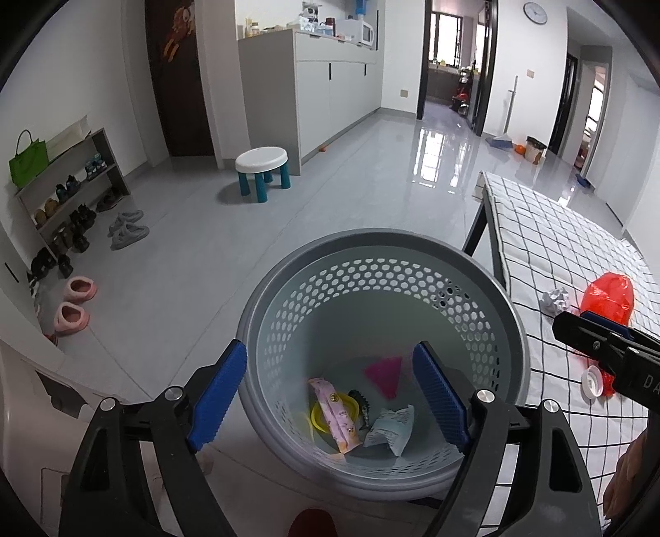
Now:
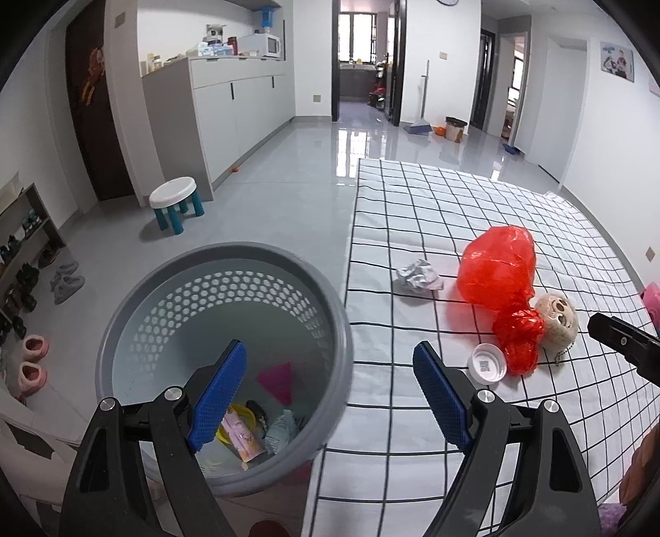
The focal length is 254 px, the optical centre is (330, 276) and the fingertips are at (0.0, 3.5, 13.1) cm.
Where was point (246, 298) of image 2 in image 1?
[396, 289]
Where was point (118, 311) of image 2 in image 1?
[269, 281]
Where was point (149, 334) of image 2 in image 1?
[290, 311]
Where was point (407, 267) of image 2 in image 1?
[552, 292]
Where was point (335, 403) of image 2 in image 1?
[523, 401]
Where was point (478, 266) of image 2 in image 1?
[600, 303]
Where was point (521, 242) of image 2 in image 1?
[629, 291]
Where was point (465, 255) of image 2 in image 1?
[588, 291]
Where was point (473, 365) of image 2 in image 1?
[585, 382]
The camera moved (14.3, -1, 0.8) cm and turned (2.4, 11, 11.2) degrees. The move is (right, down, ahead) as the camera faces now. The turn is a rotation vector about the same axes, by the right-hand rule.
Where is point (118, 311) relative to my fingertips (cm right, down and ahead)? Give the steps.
In image 1: (269, 281)
Lens distortion: too large to triangulate
Depth by eye ≈ 21.1 cm
Right of the camera ≈ -24.1 cm
Down from the camera ≈ 4.0 cm
From the fingertips = (right, down, depth) − fingertips = (-24.1, 4.0, 21.1) − (0.0, 3.5, 13.1) = (-24.1, 0.5, 8.0) cm
If I closed now, would that point be between the fingertips? no
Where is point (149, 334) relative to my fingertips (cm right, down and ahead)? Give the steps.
In image 1: (290, 311)
Lens distortion: too large to triangulate
Depth by eye ≈ 25.6 cm
Right of the camera ≈ -23.1 cm
Down from the camera ≈ 7.4 cm
From the fingertips = (right, down, depth) − fingertips = (-23.1, 7.4, 25.6) − (0.0, 3.5, 13.1) = (-23.1, 3.9, 12.5) cm
If I closed now, would that point be between the fingertips? no
